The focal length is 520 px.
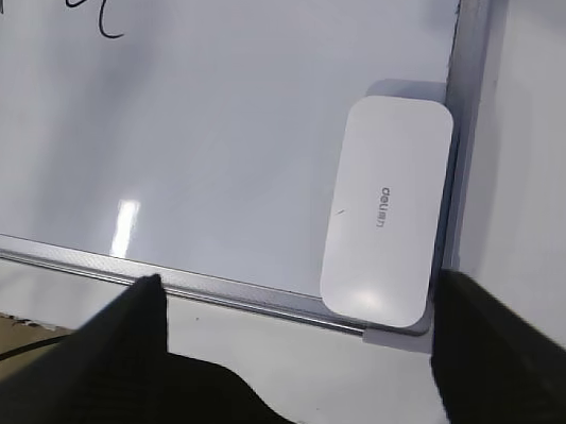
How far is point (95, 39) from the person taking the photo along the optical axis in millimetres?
391

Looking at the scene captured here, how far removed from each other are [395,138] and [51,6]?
11.33 inches

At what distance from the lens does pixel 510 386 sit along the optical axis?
8.2 centimetres

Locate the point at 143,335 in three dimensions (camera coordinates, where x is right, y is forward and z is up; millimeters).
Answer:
(-28, 106, -24)

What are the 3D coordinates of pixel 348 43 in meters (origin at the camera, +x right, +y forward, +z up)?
(0.043, 0.338, 0.111)

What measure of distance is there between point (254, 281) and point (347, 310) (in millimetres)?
73

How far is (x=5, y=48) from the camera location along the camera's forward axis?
0.412m

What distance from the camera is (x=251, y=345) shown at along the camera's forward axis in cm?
35.1

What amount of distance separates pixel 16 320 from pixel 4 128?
0.147 m

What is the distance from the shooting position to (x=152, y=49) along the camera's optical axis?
377 millimetres

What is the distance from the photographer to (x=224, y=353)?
35.5 cm

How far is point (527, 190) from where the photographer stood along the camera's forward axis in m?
0.312

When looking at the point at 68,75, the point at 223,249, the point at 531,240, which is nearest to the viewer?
the point at 531,240

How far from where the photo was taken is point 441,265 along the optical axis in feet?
1.006

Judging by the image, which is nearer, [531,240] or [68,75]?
[531,240]

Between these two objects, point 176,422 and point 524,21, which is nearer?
point 524,21

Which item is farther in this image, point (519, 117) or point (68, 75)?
point (68, 75)

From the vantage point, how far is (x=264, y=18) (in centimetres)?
35.5

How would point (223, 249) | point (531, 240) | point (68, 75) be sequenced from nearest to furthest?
point (531, 240)
point (223, 249)
point (68, 75)

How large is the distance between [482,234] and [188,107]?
0.700ft

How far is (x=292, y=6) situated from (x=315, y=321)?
0.208 metres

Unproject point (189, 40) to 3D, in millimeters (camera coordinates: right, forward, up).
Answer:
(-66, 369, 121)
